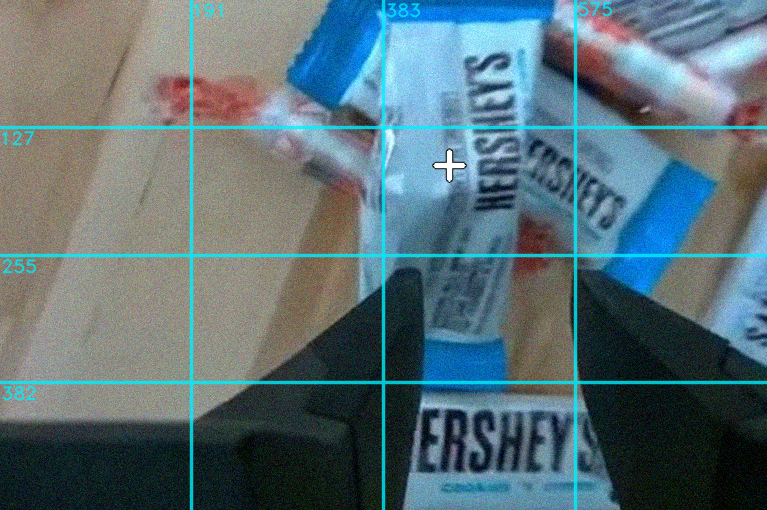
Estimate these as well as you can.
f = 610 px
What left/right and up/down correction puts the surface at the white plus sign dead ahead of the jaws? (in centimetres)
The offset is 0.9 centimetres to the left and 2.2 centimetres up.
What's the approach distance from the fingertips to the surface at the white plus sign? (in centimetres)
About 0.9 centimetres, forward only.
